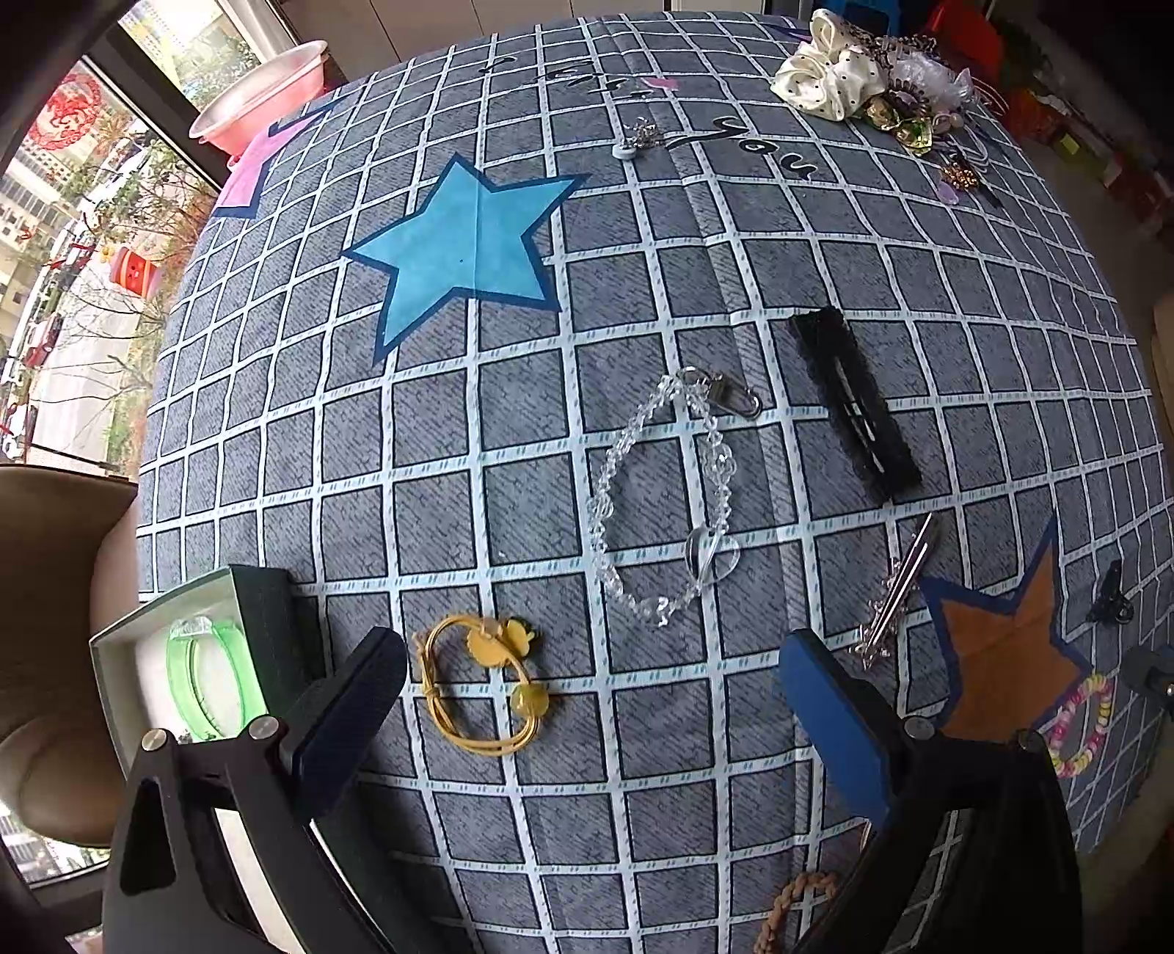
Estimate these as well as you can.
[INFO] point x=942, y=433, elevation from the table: 0.0 cm
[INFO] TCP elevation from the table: 2.5 cm
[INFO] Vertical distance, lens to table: 15.8 cm
